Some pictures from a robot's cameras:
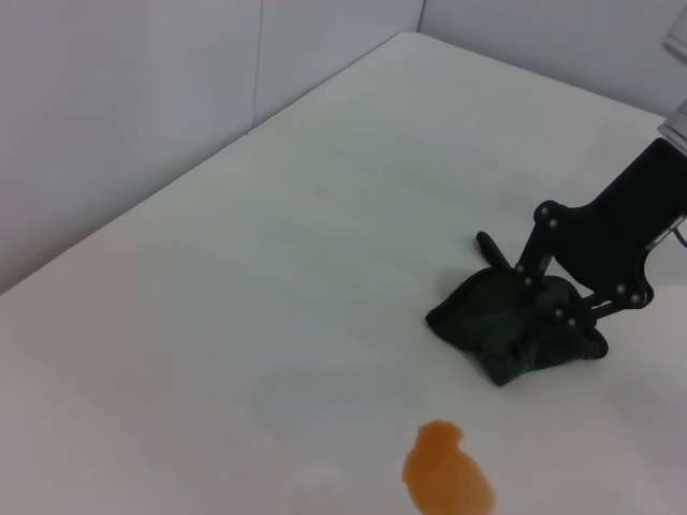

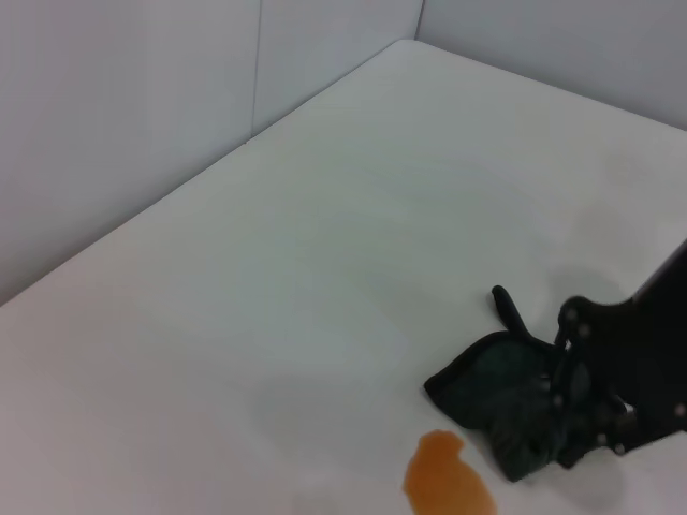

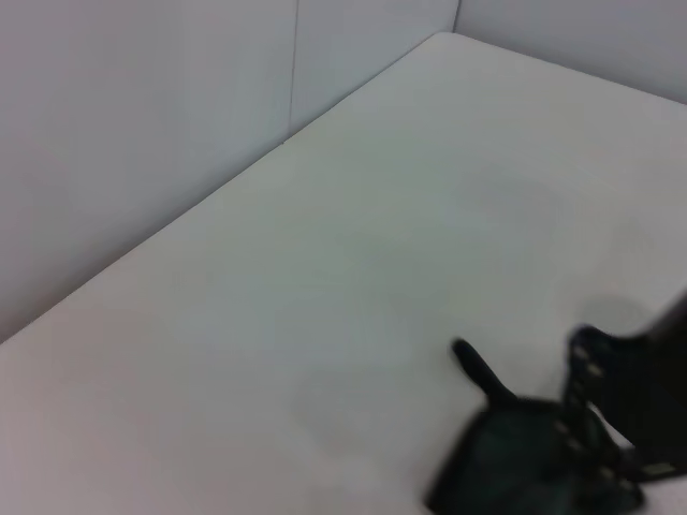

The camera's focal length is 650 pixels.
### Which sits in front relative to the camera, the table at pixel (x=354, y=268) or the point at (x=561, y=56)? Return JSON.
{"result": "table at pixel (x=354, y=268)"}

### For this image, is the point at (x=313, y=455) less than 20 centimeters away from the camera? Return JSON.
{"result": false}

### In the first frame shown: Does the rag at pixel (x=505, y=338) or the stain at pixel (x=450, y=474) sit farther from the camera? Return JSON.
{"result": "rag"}

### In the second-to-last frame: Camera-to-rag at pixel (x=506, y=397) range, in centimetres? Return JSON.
{"result_cm": 40.5}

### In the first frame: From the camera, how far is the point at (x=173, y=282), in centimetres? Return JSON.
{"result_cm": 45.5}

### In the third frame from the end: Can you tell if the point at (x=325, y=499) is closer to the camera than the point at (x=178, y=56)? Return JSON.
{"result": true}

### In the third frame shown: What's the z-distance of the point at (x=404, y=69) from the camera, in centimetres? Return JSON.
{"result_cm": 77.0}

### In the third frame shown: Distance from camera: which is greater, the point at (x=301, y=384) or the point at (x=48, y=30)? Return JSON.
{"result": "point at (x=301, y=384)"}

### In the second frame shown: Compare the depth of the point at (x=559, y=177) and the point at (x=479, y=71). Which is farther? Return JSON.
{"result": "point at (x=479, y=71)"}

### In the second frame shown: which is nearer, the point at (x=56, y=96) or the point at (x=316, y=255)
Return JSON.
{"result": "point at (x=56, y=96)"}

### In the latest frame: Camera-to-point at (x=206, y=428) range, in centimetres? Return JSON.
{"result_cm": 37.5}

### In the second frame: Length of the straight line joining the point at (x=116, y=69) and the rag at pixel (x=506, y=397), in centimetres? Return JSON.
{"result_cm": 32.5}

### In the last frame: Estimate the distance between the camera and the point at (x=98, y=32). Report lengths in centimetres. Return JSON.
{"result_cm": 37.1}

